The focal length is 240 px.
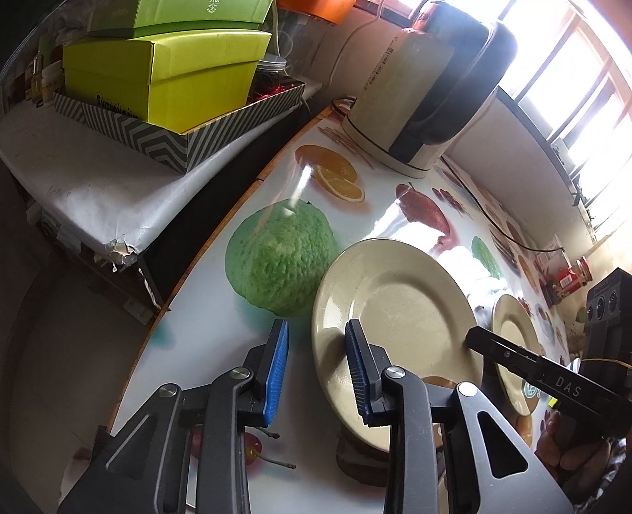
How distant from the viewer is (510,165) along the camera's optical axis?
40.3 cm

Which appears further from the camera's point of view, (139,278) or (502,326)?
(139,278)

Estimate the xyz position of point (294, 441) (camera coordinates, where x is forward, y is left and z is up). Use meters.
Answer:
(0.102, 0.010, -0.092)

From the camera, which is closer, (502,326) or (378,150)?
(502,326)

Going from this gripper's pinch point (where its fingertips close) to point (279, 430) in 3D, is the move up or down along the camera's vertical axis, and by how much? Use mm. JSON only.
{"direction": "down", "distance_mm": 50}

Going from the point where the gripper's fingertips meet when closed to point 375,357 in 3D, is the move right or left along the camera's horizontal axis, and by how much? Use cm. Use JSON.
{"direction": "right", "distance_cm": 2.4}

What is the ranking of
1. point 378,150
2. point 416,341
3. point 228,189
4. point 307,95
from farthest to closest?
1. point 307,95
2. point 378,150
3. point 228,189
4. point 416,341

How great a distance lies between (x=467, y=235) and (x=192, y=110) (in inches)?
13.87

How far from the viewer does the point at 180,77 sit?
0.124 meters

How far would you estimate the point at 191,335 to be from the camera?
11.1 centimetres

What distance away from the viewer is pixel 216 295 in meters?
0.127

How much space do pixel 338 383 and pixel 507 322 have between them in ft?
0.781

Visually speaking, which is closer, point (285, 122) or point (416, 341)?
point (416, 341)

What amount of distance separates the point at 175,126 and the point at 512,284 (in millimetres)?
470

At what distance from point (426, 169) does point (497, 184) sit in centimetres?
35.1

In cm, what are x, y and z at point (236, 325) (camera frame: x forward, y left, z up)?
(12.3, 4.2, -3.2)

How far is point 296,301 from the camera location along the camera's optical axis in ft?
0.470

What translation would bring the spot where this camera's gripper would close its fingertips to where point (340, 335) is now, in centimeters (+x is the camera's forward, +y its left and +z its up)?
(-0.6, -1.4, -0.2)

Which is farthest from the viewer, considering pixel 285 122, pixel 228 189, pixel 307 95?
pixel 307 95

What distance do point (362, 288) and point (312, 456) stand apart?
10.6cm

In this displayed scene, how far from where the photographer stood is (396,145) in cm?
25.2

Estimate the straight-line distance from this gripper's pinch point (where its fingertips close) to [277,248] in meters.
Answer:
0.057

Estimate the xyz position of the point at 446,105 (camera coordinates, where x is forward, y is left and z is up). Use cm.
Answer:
(15.4, -11.6, 13.9)

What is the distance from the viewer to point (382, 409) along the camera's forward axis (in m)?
0.064

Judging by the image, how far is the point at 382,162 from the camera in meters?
0.275

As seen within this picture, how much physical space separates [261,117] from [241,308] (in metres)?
0.204

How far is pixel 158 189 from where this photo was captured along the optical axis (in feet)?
0.478
